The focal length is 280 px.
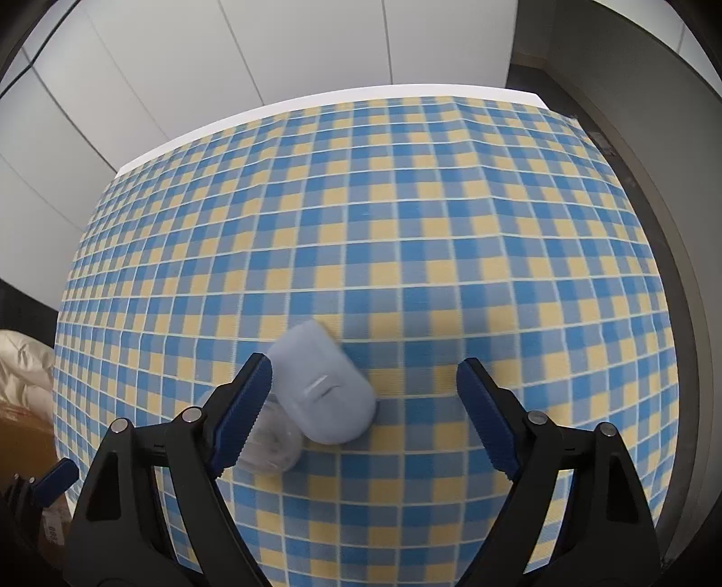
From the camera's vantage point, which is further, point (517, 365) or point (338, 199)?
point (338, 199)

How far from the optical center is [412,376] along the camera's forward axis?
0.112 meters

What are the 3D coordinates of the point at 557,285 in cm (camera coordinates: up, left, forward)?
(0.0, -9.8, 11.5)

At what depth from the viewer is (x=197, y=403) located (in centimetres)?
11.7

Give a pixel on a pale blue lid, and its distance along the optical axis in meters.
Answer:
(323, 388), 0.107 meters

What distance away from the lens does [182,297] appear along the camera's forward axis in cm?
14.3

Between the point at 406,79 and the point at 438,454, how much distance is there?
3.346 ft

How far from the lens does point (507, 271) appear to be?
122mm

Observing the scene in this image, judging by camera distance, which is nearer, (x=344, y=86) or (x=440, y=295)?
(x=440, y=295)

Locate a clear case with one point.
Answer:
(270, 438)

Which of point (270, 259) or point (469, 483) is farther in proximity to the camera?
point (270, 259)

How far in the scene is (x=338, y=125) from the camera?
180 mm

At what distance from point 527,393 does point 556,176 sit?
0.450 ft

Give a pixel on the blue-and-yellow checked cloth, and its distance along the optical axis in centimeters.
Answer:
[406, 225], 13.9 centimeters

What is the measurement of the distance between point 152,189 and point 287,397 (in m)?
0.231

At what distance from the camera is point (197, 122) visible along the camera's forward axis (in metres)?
0.812

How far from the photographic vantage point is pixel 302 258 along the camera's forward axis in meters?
0.140

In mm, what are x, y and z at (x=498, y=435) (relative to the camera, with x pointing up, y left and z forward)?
(-46, -42, 69)

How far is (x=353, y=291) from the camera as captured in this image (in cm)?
13.0

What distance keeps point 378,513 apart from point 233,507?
0.237 feet
